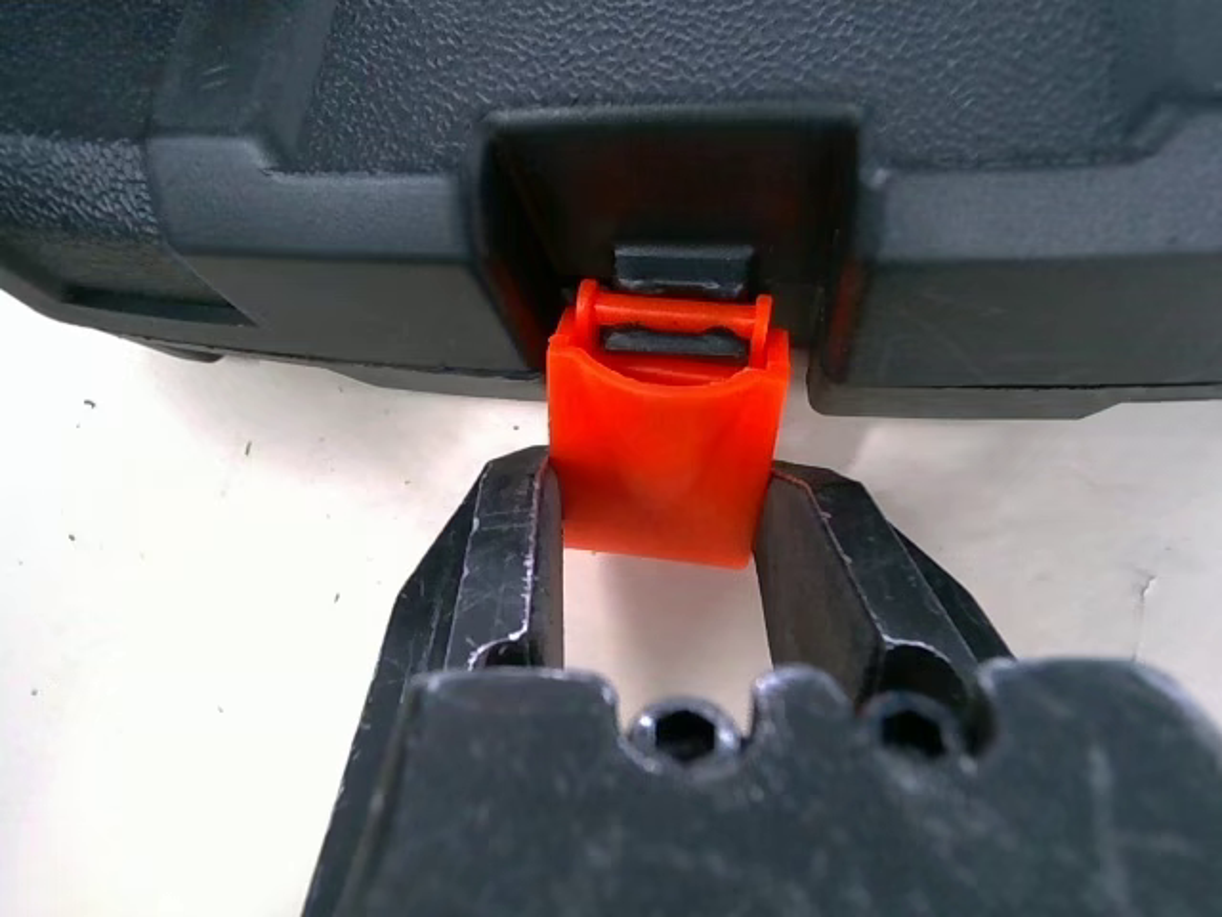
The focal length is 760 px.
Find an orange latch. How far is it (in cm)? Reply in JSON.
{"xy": [663, 440], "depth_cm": 8.8}
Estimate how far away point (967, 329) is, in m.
0.076
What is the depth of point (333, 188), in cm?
7.2
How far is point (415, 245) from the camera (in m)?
0.073
